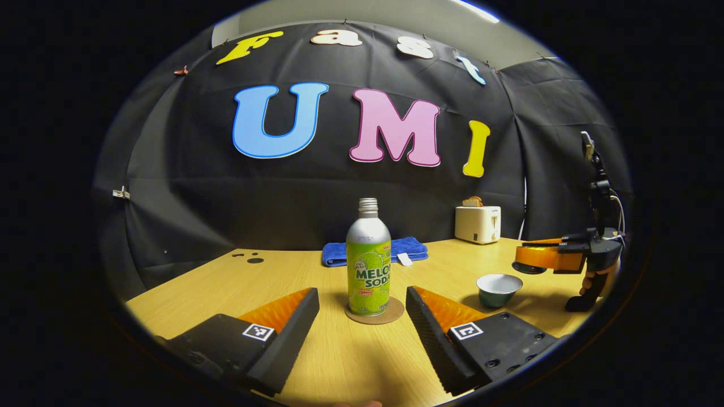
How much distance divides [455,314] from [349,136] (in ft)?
1.844

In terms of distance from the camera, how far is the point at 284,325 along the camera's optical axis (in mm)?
77

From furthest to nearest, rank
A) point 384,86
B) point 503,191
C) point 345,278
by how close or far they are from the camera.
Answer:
point 503,191 → point 384,86 → point 345,278

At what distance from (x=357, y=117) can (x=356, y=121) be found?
17mm

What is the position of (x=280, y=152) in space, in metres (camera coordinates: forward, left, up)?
(0.482, 0.242, 0.183)

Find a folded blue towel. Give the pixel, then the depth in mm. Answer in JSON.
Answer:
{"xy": [406, 247], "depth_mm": 545}

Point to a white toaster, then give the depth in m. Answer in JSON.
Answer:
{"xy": [478, 224], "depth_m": 0.622}

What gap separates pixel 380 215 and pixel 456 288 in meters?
0.375

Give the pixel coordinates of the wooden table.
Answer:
(351,362)

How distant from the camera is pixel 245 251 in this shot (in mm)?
499

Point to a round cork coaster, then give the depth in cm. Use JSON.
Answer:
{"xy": [389, 315], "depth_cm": 22.1}

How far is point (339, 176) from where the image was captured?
21.64 inches

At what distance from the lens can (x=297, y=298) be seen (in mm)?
117

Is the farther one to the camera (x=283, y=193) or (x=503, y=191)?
(x=503, y=191)

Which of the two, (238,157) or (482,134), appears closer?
(238,157)

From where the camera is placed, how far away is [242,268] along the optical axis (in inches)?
14.50

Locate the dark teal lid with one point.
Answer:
(526, 268)

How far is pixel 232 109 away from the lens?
0.403m

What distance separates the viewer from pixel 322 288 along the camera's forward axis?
319mm

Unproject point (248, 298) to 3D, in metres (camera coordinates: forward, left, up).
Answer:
(0.233, 0.201, -0.186)

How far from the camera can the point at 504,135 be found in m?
0.673

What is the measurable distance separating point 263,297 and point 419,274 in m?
0.339

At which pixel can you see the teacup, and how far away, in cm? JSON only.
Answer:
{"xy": [498, 288], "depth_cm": 21.2}
